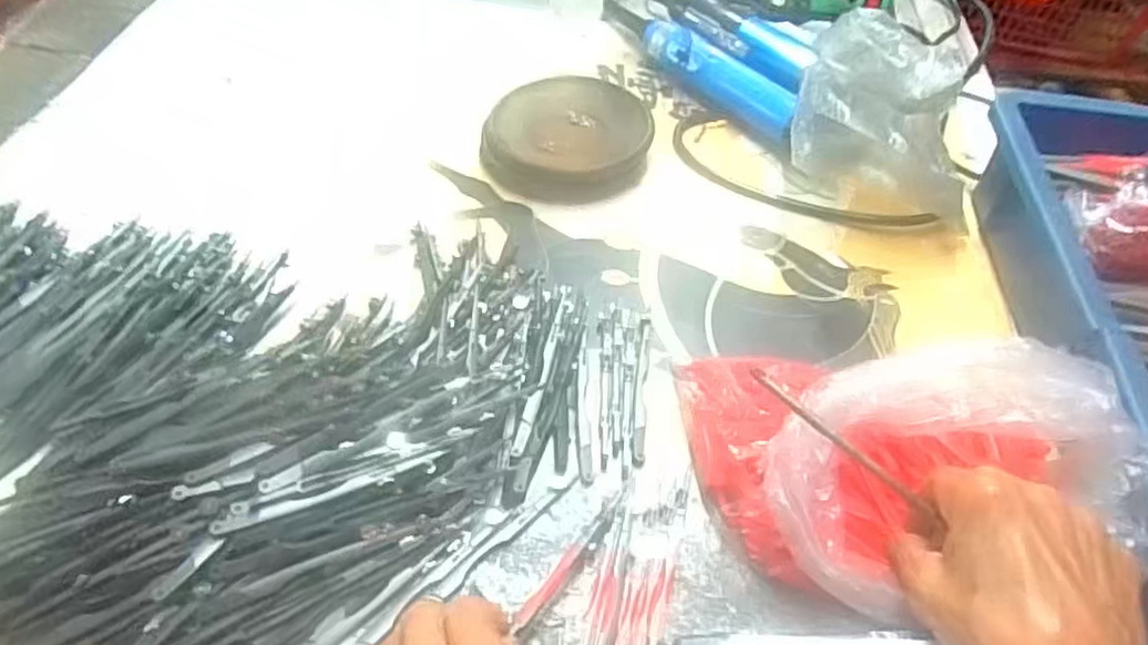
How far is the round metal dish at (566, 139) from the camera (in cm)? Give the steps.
Edge pixels: (480, 139), (653, 139)
Real size ≈ 12.3 cm
Size in the image = 653 - 480 = 173 px
Focal length ≈ 760 px
Distance = focal length * real size / size in the image = 760 * 12.3 / 173 = 54.0 cm
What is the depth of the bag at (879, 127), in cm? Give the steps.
Edge pixels: (879, 9), (879, 215)
Real size ≈ 13.7 cm
Size in the image = 215 - 9 = 206 px
Distance = focal length * real size / size in the image = 760 * 13.7 / 206 = 50.5 cm
